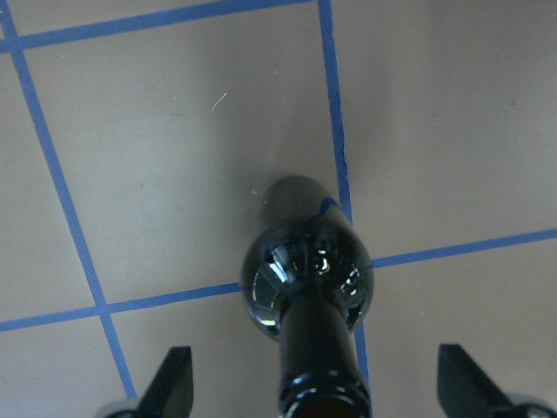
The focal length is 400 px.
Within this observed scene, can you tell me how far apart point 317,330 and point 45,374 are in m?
0.37

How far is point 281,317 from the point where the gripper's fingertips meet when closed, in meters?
0.04

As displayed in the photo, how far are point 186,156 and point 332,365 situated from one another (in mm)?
240

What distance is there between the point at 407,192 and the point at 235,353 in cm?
23.3

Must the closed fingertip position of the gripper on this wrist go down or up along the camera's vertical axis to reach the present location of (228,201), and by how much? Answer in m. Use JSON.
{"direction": "up", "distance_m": 0.064}

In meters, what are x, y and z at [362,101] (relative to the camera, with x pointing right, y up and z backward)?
(0.067, 0.089, -0.337)

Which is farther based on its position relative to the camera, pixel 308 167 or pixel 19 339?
pixel 19 339

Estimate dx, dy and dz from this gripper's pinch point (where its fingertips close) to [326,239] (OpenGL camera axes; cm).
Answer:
(1.1, 4.2, -5.0)

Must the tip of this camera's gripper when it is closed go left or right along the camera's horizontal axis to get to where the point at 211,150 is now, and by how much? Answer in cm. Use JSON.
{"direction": "left", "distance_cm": 7.3}

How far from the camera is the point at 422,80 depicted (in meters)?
0.33

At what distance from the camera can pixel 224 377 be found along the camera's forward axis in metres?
0.42

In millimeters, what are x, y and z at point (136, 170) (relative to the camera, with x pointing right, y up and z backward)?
(-125, 33, -345)

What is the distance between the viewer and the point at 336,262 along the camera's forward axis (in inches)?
8.03

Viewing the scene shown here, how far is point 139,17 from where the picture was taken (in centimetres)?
30.8

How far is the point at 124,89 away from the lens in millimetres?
324

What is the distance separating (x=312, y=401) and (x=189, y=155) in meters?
0.25

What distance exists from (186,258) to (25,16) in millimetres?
230

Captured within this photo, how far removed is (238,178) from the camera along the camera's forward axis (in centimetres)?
35.2

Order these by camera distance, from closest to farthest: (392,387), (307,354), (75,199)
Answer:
1. (307,354)
2. (75,199)
3. (392,387)

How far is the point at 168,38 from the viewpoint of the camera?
314 millimetres

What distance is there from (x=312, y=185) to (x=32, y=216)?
0.811 ft

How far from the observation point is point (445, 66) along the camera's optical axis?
331 millimetres

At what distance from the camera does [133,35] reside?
1.023 ft

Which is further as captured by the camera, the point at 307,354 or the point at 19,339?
the point at 19,339

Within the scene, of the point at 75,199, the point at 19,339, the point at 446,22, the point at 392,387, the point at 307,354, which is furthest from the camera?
the point at 392,387

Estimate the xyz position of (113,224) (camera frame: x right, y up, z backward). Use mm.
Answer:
(-151, -14, -359)
